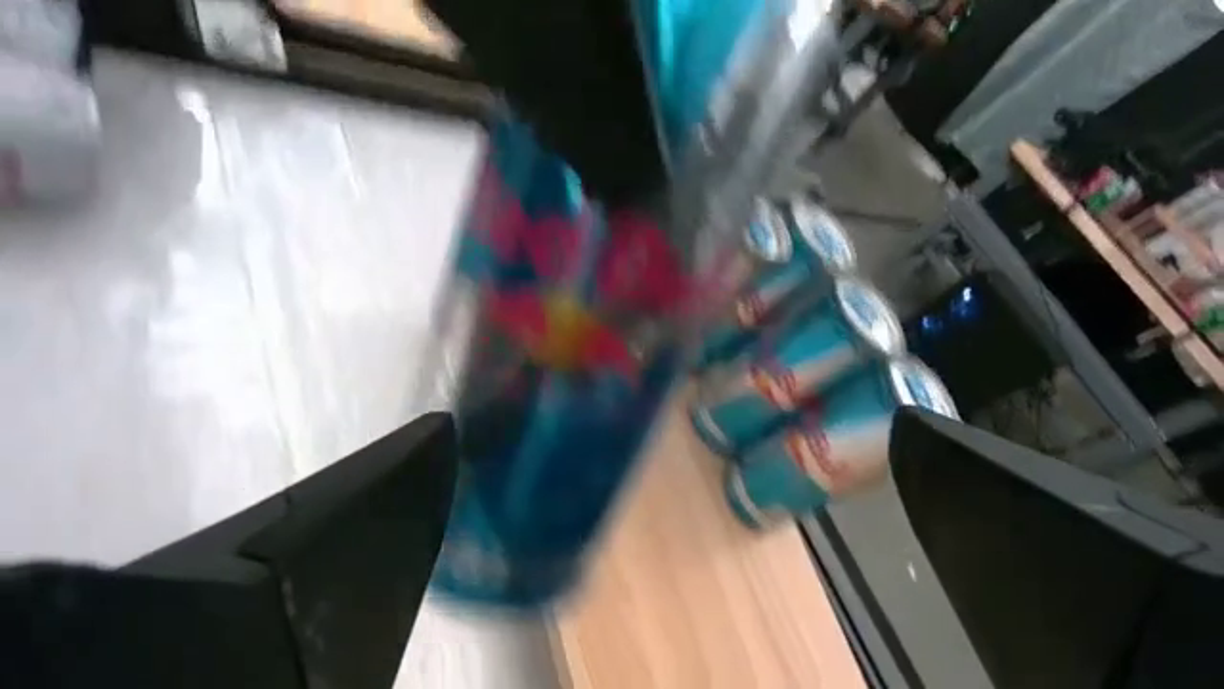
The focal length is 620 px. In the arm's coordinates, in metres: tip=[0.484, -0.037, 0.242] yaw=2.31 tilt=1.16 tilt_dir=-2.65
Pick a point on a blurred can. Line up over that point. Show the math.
Blurred can: pixel (555, 383)
Spot straight below the gripper: (629, 484)
Gap right in the image ≈ -0.021 m
Gap up in the image ≈ 0.008 m
Image right, in the arm's axes = (cos(yaw), sin(yaw)) = (cos(2.31), sin(2.31)) = (-0.674, 0.739)
Image up, in the arm's axes = (-sin(yaw), cos(yaw)) = (-0.739, -0.674)
Move = gap right × image right + gap up × image up = -0.021 × (-0.674, 0.739) + 0.008 × (-0.739, -0.674) = (0.008, -0.021) m
Target = tip + move = (0.484, -0.037) + (0.008, -0.021) = (0.492, -0.058) m
Length of the move = √(0.008² + (-0.021)²) = 0.022 m
Lined up before the move (within 0.02 m)? 0.022 ≥ 0.02, so no
